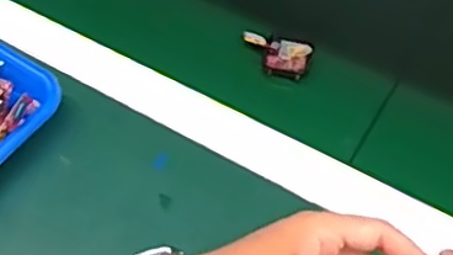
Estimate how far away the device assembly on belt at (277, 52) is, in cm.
59.9
